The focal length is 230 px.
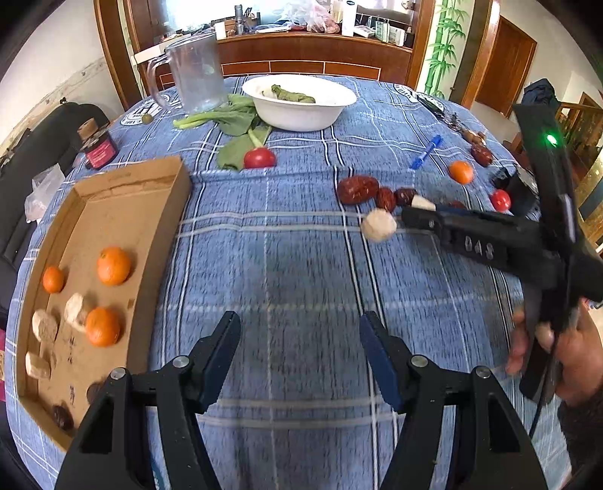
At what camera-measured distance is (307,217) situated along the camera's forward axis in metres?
0.205

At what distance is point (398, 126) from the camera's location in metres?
0.303

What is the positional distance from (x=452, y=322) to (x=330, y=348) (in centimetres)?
10.6

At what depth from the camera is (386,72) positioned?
605 millimetres

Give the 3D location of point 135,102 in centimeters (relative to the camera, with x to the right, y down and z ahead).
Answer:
(-99.6, -91.2, 90.2)

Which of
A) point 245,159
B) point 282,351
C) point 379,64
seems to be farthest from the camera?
point 379,64

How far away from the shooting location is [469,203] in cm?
20.9

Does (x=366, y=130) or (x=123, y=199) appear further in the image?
(x=366, y=130)

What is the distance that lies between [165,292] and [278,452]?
150mm

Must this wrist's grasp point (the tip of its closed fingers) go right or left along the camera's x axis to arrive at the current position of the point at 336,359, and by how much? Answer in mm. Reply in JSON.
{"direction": "right", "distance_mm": 25}

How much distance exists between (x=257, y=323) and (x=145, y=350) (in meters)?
0.092

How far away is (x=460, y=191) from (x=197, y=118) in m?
0.379

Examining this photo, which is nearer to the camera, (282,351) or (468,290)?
(282,351)

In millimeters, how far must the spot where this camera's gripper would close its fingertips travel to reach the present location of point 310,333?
33

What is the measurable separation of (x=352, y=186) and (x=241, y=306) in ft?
0.451

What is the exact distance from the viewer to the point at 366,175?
219 mm

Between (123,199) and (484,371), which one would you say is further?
(123,199)

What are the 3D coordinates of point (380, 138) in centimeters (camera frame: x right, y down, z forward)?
(11.0, -15.9, 27.8)

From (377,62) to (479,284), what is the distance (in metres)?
0.819

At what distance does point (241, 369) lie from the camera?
14.1 cm

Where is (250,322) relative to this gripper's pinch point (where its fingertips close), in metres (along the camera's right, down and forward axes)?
(-0.036, 0.015, 0.028)

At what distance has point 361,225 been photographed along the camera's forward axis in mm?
198

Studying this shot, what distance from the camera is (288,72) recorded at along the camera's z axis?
64.8 cm

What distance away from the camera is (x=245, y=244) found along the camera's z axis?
189mm

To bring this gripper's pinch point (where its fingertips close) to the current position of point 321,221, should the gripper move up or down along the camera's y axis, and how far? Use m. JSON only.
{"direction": "up", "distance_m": 0.063}

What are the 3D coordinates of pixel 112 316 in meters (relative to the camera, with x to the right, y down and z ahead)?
(-0.152, 0.050, 0.136)

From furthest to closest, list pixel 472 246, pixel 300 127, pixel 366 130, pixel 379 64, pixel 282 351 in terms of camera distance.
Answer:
1. pixel 379 64
2. pixel 366 130
3. pixel 300 127
4. pixel 282 351
5. pixel 472 246
